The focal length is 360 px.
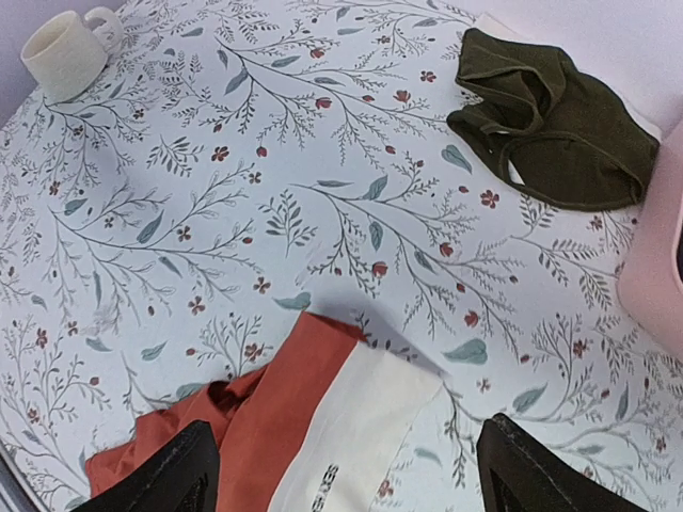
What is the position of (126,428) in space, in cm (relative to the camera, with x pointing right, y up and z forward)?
(-17.4, -14.0, 23.2)

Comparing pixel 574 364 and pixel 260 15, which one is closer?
pixel 574 364

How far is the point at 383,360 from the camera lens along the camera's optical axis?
0.245 metres

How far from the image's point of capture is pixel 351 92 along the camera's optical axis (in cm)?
31.9

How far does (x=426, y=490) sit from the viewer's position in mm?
213

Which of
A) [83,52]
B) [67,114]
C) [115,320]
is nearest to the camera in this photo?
[115,320]

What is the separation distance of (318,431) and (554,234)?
238 millimetres

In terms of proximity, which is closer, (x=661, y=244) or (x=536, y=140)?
(x=661, y=244)

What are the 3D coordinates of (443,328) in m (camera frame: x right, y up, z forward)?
(0.071, -0.053, 0.250)

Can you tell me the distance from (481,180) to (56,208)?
0.419m

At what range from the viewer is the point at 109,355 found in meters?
0.251

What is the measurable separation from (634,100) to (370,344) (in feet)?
1.295

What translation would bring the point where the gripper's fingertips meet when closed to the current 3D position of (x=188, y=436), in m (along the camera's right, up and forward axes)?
(-0.041, 0.005, -0.014)

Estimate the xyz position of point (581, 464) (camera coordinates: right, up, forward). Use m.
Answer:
(0.185, -0.165, 0.208)

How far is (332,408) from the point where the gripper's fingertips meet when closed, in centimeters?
15.0

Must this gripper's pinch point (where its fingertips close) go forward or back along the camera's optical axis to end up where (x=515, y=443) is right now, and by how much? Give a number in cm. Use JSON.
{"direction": "back", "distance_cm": 2.1}

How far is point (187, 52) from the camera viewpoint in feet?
1.164

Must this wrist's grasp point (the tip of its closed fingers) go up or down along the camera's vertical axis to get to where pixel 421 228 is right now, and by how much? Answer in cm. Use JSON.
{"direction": "up", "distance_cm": 7.1}

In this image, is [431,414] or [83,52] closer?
[431,414]

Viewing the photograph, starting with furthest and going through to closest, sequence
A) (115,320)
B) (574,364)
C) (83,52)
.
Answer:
(83,52)
(115,320)
(574,364)

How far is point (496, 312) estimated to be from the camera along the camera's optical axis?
0.251 m

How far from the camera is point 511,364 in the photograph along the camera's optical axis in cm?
23.8

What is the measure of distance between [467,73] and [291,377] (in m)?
0.307

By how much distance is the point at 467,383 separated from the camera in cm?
23.6

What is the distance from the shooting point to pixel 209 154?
30.5cm

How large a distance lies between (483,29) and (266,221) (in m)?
0.325

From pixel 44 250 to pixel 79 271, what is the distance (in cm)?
6.5
